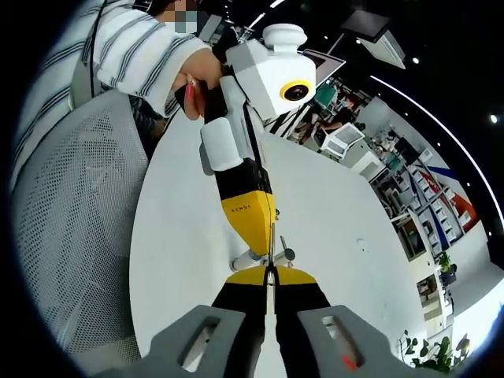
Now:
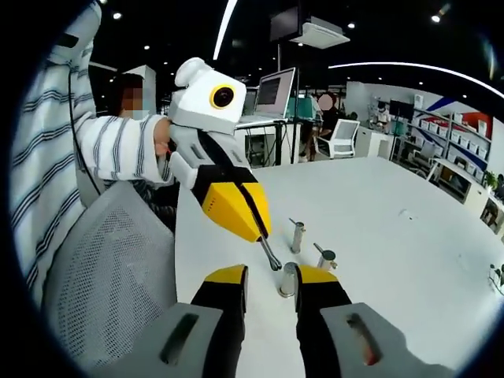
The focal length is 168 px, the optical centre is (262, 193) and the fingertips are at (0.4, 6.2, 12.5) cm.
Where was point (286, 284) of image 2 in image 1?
[240, 261]
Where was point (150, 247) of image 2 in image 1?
[122, 172]
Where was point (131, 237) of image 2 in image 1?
[107, 155]
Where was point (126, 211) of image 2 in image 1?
[111, 125]
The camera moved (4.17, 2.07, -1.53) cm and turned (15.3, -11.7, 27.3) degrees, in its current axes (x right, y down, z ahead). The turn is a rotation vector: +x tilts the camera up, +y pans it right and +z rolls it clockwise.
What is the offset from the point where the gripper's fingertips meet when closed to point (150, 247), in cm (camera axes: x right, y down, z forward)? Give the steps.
In image 1: (122, 172)
Lens distortion: too large to triangulate
Depth ≈ 24.4 cm
Right of the camera ≈ -20.3 cm
Down from the camera ≈ 9.9 cm
Offset = (right, down, depth) - fingertips = (-20.3, 9.9, 24.4) - (0.4, 6.2, 12.5) = (-20.7, 3.7, 11.9) cm
Is that point where the fingertips would close? no
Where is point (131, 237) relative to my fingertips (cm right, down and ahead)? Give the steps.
In image 1: (107, 155)
Lens distortion: too large to triangulate
Depth ≈ 20.8 cm
Right of the camera ≈ -21.9 cm
Down from the camera ≈ 7.4 cm
Offset = (right, down, depth) - fingertips = (-21.9, 7.4, 20.8) - (0.4, 6.2, 12.5) = (-22.3, 1.2, 8.3) cm
Is that point where the fingertips would close? no
